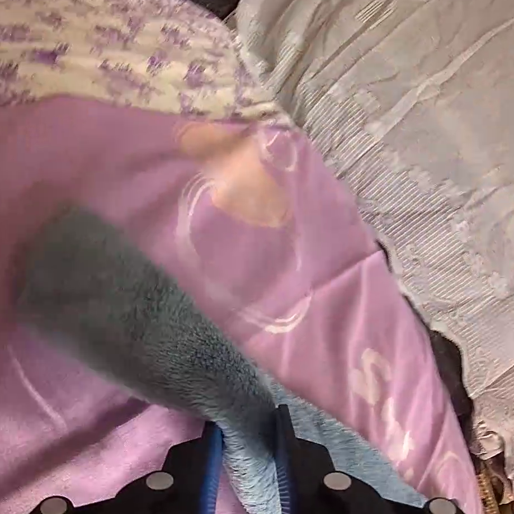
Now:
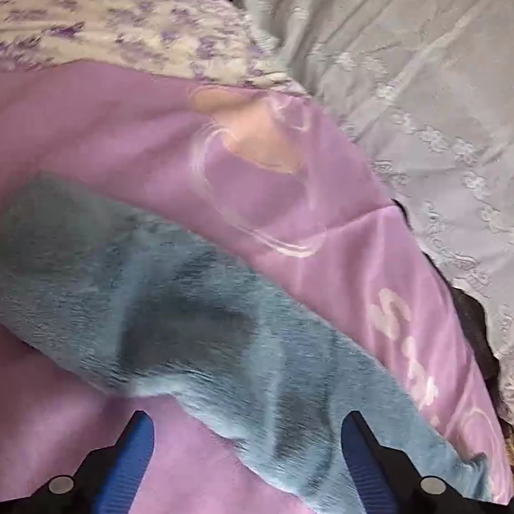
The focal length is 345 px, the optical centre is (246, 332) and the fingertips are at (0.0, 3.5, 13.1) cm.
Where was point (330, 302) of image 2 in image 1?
[316, 378]
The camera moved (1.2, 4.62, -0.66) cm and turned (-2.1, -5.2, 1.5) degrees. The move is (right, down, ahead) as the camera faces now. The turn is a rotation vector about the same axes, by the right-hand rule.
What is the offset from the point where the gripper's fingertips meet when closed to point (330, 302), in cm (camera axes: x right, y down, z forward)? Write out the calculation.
Match in image 1: (316, 378)
Lens distortion: small
With the camera's turn undone = (316, 378) rotated by (2.1, 5.2, -1.5) degrees = (350, 364)
Shift in y = 364 − 302 = 62 px
Pixels from centre = 364 − 332 = 32 px
Depth = (focal length × move down − pixels from centre × move ahead) / shift = (345 × 4.62 − 32 × (-0.66)) / 62 = (1593.9 − (-21.12)) / 62 = 1615.02 / 62 = 26.0 cm
Right of the camera ≈ 6.5 cm
Down from the camera ≈ -2.3 cm
From the fingertips = (right, down, depth) − fingertips = (6.5, -2.3, 26.0) − (0.0, 3.5, 13.1) = (6.5, -5.8, 12.9) cm
Between the fingers? no
